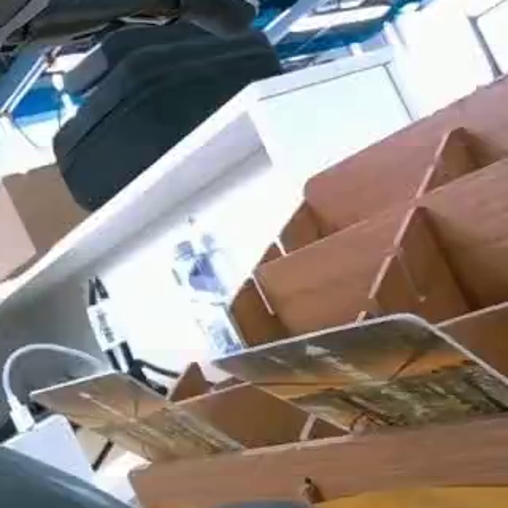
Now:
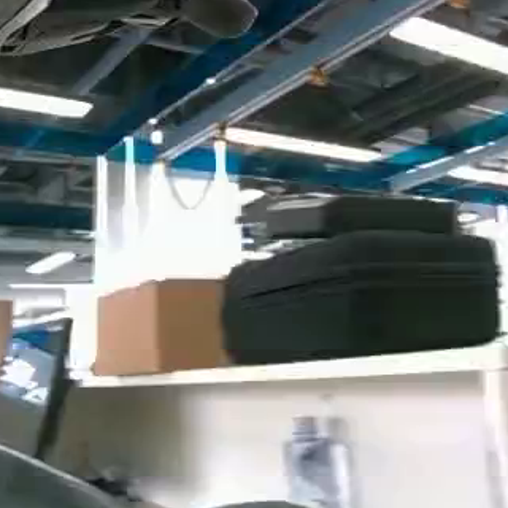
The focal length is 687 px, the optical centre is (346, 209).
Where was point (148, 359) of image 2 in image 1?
[26, 246]
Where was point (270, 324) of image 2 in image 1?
[100, 161]
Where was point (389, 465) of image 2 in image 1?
[255, 247]
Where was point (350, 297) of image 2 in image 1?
[145, 105]
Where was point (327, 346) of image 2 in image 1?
[146, 154]
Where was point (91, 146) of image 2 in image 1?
out of view
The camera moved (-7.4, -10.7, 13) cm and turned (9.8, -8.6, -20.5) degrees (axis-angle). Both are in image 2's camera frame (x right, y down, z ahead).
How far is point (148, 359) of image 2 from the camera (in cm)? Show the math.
Match in image 1: (26, 246)
Lens distortion: small
Corrected for the turn = (26, 246) rotated by (-9.8, 8.6, 20.5) degrees = (126, 266)
Parallax in y = 266 - 359 = -93 px
Pixels from centre = 266 - 209 = 57 px
Depth = (focal length × move down - pixels from centre × move ahead) / parallax = (687 × (-10.7) - 57 × 13) / (-93) = (-7350.9 - 741) / (-93) = -8091.9 / (-93) = 87.0 cm
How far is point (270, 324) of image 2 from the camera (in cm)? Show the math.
Match in image 1: (100, 161)
Lens distortion: small
Corrected for the turn = (100, 161) rotated by (-9.8, 8.6, 20.5) degrees = (221, 214)
Parallax in y = 214 - 324 = -110 px
Pixels from centre = 214 - 209 = 5 px
Depth = (focal length × move down - pixels from centre × move ahead) / parallax = (687 × (-10.7) - 5 × 13) / (-110) = (-7350.9 - 65) / (-110) = -7415.9 / (-110) = 67.4 cm
